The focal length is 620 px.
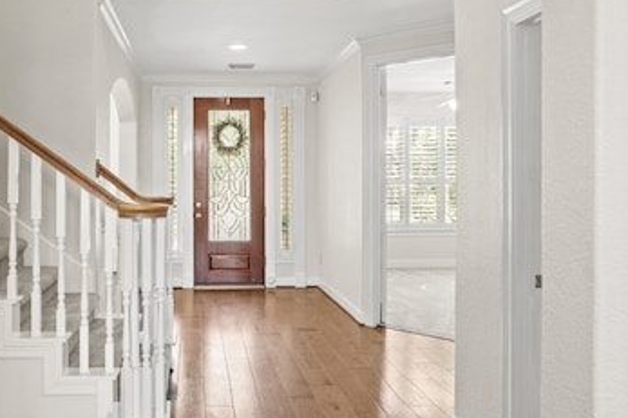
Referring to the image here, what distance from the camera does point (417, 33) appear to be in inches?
206

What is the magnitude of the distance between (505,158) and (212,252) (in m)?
4.94

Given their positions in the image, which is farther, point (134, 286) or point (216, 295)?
point (216, 295)

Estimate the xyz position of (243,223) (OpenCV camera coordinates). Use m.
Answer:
(-0.84, 0.17, 7.26)

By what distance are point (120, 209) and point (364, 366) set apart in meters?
2.34

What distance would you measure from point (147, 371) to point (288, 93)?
196 inches

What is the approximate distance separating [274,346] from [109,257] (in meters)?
2.22

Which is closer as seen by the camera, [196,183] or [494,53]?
[494,53]

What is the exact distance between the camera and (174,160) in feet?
23.1

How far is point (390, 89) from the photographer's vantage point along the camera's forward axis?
9.11 m

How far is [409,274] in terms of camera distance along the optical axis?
9.03 metres

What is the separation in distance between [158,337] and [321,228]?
454cm

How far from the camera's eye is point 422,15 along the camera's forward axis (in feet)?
15.8

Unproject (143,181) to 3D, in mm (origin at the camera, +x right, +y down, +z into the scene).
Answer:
(-1942, -310, 6911)

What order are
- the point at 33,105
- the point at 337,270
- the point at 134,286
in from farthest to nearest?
the point at 337,270 → the point at 33,105 → the point at 134,286

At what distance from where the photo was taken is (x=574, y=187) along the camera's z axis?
1.67 meters

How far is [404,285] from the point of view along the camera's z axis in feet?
26.2

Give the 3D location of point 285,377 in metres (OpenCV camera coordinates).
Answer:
(-0.20, 1.08, 4.07)

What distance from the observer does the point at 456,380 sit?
3.23m

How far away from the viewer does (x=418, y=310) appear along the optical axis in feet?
21.0

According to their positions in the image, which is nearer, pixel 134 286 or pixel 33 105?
pixel 134 286

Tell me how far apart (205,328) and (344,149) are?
2155 millimetres

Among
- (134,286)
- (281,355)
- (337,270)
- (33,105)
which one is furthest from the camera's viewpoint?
(337,270)
